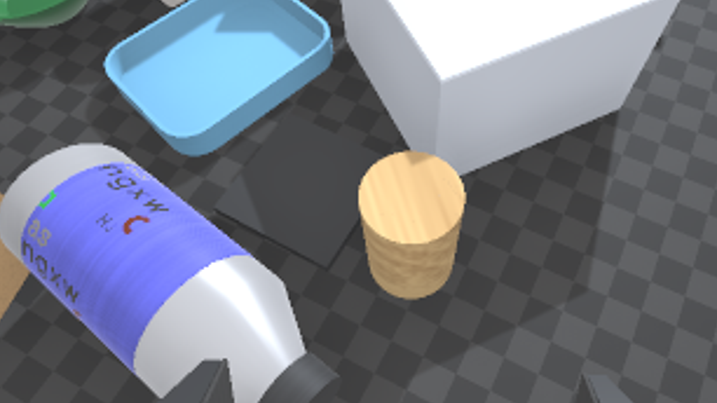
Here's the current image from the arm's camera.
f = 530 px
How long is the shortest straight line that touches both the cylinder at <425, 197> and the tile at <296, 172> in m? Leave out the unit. 0.010
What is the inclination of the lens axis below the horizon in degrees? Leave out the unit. 60
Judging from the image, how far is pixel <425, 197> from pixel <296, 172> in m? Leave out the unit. 0.087
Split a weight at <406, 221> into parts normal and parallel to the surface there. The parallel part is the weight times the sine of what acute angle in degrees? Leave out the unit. 0
